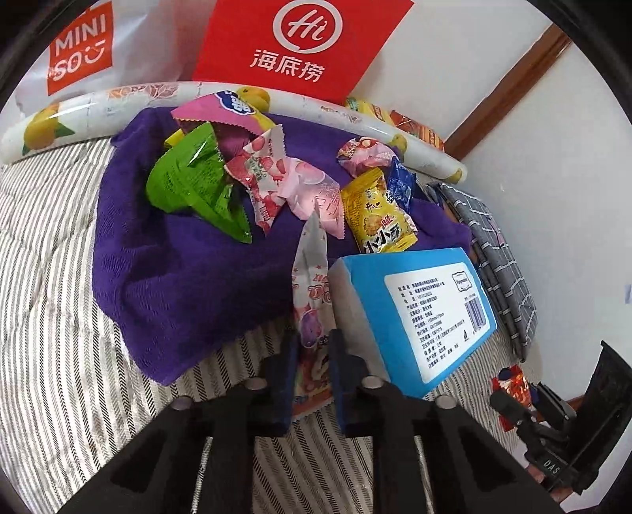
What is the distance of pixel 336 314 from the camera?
0.416ft

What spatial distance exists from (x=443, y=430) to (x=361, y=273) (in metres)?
0.085

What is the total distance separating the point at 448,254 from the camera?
0.576 ft

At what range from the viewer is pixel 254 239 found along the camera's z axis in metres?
0.173

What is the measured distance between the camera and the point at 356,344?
0.381 feet

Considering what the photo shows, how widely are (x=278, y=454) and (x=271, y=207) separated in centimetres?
16.5

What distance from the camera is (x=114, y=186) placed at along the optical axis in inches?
4.01

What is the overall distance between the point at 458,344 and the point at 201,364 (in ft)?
0.512

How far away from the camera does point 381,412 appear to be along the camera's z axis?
0.064 m

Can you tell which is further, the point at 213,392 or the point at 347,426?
the point at 213,392

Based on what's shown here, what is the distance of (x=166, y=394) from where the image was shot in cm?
10.3

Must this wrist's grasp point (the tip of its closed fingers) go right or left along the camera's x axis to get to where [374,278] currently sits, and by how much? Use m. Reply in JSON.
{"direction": "right", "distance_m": 0.033}

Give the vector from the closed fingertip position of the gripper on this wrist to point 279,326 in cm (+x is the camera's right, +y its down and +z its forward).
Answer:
(-2.0, -0.2, 2.2)

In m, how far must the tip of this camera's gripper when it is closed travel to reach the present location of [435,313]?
0.077

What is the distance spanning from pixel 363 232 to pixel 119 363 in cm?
20.2

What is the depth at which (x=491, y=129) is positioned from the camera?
46.2cm

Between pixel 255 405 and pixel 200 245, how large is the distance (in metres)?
0.117

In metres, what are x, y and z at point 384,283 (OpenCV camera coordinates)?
(0.038, 0.005, 0.124)

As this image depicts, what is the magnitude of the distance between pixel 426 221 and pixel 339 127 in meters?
0.164

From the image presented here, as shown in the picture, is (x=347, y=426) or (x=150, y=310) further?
(x=150, y=310)

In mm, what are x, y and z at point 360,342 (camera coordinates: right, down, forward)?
(24, 33, 114)

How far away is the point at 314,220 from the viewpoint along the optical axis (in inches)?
4.87

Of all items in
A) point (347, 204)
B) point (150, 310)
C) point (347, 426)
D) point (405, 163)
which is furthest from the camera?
point (405, 163)

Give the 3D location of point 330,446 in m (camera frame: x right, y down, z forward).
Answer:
(0.011, 0.105, 0.123)

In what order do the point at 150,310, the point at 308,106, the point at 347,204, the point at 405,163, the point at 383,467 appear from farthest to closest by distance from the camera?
1. the point at 405,163
2. the point at 308,106
3. the point at 347,204
4. the point at 150,310
5. the point at 383,467

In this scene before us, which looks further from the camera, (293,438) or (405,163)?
(405,163)

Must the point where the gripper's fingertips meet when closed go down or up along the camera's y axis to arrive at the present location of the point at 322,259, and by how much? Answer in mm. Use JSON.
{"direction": "up", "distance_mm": 42}
